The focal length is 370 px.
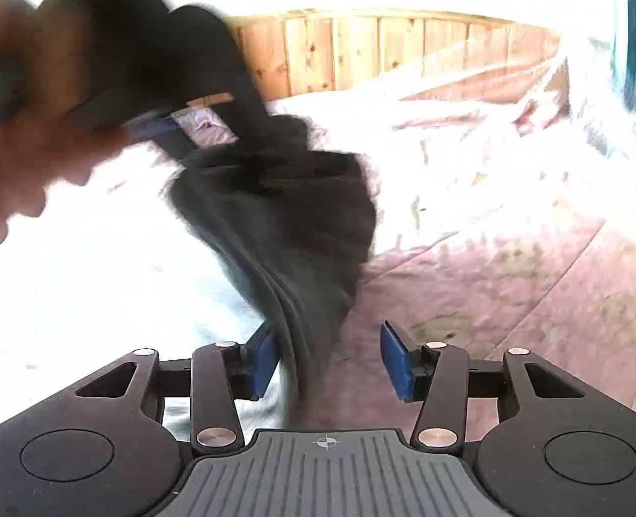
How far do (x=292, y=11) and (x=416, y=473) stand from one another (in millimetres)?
684

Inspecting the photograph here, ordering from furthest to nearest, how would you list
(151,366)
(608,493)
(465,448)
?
1. (151,366)
2. (465,448)
3. (608,493)

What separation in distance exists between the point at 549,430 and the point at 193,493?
0.06m

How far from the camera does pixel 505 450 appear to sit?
0.05 m

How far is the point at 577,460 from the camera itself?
4.5 cm

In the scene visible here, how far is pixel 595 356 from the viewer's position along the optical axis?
20.4cm

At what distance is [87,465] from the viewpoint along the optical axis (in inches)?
1.85

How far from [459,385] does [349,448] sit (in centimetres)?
3.3

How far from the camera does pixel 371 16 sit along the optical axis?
0.54 m

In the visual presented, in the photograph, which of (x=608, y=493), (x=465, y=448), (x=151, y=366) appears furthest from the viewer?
(x=151, y=366)

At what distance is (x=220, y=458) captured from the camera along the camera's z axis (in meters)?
0.05

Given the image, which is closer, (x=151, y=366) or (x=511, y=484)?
(x=511, y=484)

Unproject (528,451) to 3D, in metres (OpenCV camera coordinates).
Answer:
(0.036, 0.033, 0.051)

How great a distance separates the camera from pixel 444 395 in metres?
0.07

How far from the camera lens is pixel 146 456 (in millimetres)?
52

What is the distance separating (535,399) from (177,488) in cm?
7.0

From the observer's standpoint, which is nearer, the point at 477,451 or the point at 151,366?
the point at 477,451

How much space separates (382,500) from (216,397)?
42 mm

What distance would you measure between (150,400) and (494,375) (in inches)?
3.29

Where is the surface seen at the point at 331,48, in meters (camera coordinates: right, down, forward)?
(0.021, -0.376, 0.593)

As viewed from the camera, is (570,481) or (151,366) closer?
(570,481)

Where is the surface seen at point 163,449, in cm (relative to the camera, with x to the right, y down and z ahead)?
(-2.7, 3.3, 5.4)

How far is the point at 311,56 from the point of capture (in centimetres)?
60.8
